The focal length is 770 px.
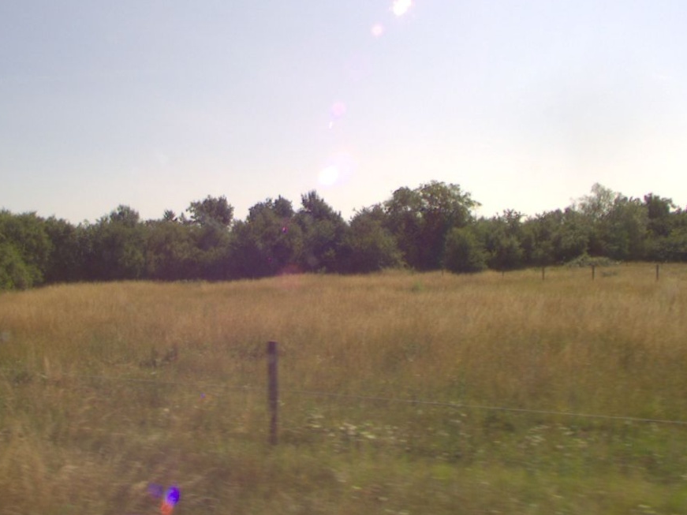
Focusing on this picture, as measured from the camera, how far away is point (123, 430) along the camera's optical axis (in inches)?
356

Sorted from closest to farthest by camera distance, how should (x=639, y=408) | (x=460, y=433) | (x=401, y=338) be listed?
(x=460, y=433) < (x=639, y=408) < (x=401, y=338)

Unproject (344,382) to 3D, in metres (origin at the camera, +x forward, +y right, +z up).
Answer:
(14.94, -0.01, -2.33)

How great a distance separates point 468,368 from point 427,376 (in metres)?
1.61

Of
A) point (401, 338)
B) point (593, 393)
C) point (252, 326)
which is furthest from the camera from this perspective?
point (252, 326)

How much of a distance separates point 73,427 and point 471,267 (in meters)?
72.6

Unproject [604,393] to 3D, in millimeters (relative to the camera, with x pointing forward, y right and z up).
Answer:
(13217, 4210, -2156)

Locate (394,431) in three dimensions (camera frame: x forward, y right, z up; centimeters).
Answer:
(980, 62, -210)

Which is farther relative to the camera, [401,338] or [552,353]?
[401,338]

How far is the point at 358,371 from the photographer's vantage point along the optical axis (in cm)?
1564

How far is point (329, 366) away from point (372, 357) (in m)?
1.42

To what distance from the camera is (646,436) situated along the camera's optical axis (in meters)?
11.0

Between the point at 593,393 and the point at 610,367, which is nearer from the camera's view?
the point at 593,393

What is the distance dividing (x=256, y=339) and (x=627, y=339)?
27.4 ft

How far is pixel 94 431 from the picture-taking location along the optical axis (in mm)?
8827

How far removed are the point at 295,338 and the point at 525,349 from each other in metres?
6.81

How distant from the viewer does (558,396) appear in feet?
42.5

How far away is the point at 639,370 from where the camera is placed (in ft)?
50.1

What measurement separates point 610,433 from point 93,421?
7.07 metres

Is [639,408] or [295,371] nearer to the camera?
[639,408]

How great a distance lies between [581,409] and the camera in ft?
37.0

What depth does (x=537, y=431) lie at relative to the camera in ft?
35.3

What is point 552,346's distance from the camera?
17987mm
